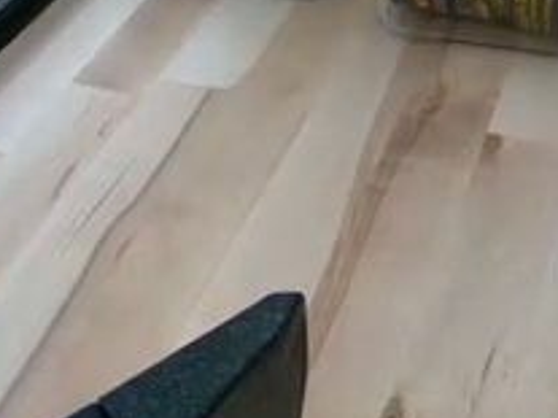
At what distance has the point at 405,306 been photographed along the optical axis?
0.35 m

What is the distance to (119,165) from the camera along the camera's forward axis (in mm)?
429

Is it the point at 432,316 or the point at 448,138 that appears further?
the point at 448,138

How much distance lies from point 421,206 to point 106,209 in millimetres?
141

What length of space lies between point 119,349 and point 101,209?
0.08 m

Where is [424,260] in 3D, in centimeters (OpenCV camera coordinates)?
(6.1, 2.1, 36.0)

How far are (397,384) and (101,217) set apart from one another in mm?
159

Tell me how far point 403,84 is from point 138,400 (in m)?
0.38

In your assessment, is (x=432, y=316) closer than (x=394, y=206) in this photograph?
Yes

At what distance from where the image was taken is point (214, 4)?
20.16 inches

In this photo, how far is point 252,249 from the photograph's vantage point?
0.38 metres

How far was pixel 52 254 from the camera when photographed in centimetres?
39.7

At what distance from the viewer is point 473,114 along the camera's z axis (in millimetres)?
415

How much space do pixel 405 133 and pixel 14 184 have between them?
0.597 ft

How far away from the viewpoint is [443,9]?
1.464ft

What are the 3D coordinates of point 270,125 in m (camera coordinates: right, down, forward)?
(-0.002, -0.041, 0.433)

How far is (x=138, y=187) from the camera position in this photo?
41.7cm

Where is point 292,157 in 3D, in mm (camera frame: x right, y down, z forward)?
(8, -24, 414)

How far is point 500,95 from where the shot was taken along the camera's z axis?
1.382 ft

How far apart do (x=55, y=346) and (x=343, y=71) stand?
0.19 meters
